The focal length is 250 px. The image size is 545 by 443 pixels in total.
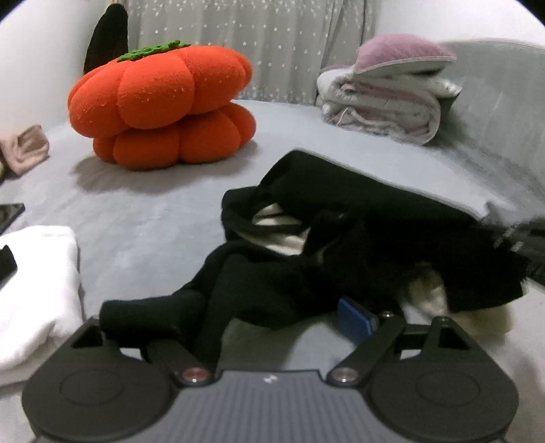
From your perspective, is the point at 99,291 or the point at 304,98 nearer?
the point at 99,291

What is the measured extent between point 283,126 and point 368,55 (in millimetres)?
447

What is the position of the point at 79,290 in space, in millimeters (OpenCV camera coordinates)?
(-186, 50, 194)

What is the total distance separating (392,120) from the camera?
864mm

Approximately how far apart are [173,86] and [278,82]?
2.103 meters

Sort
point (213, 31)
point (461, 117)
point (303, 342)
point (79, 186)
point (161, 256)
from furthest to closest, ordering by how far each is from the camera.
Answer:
point (213, 31) > point (461, 117) > point (79, 186) > point (161, 256) > point (303, 342)

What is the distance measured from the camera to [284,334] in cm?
19.2

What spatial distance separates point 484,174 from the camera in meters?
0.625

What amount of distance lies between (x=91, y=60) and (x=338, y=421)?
8.883 ft

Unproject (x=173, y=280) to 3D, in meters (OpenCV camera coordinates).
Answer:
(-0.090, 0.038, 0.225)

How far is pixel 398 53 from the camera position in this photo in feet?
2.083

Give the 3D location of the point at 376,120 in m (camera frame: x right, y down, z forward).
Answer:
(0.424, -0.473, 0.871)

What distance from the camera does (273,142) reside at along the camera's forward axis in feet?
1.980

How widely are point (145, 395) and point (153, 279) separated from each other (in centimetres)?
19.2

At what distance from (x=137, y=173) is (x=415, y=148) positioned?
922 mm

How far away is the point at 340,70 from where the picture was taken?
2.990 feet

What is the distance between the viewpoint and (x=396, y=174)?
1.736 ft

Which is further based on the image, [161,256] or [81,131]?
[81,131]

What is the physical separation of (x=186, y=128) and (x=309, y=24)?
7.112 feet

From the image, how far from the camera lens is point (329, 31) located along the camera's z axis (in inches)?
65.73

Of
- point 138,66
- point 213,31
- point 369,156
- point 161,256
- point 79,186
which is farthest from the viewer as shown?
point 213,31

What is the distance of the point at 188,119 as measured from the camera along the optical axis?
1.337 feet

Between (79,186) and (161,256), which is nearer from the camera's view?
(161,256)
